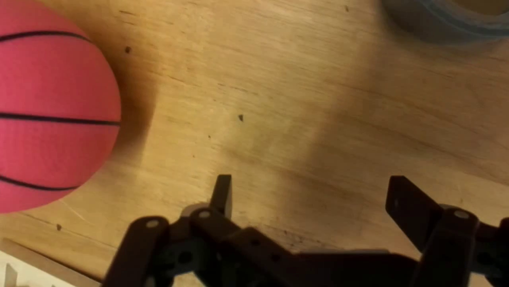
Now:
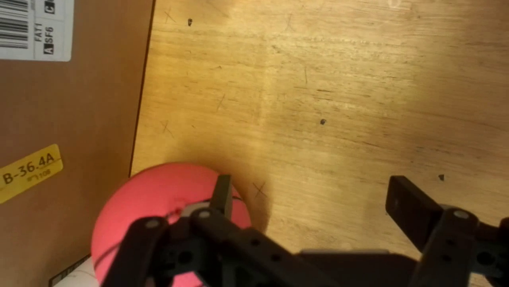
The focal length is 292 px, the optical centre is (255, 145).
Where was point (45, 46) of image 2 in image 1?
out of view
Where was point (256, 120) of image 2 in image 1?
hidden
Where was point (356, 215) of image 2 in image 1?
[166, 157]
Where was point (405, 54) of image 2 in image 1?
out of view
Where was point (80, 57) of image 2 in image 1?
out of view
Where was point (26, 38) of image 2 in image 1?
out of view
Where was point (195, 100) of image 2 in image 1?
out of view
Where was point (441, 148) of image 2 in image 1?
[240, 87]
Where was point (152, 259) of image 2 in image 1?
on the gripper
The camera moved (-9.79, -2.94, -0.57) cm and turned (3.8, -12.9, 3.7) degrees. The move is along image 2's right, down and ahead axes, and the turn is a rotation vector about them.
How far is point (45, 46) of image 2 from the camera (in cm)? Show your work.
In image 1: out of view, so can't triangulate
Depth by eye ≈ 18.3 cm
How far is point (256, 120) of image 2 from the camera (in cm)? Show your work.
In image 1: hidden, so can't triangulate
Depth by eye ≈ 25.2 cm
